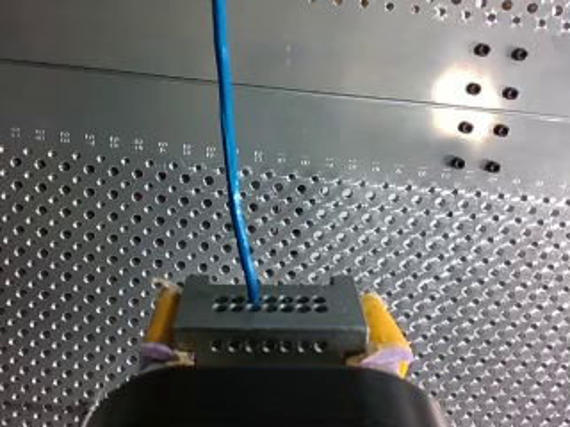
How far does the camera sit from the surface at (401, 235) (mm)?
Roughly 475 millimetres.
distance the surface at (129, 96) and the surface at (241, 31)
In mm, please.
Roughly 104 millimetres.
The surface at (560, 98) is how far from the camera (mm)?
Roughly 447 millimetres.
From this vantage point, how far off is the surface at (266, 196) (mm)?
Roughly 463 millimetres.
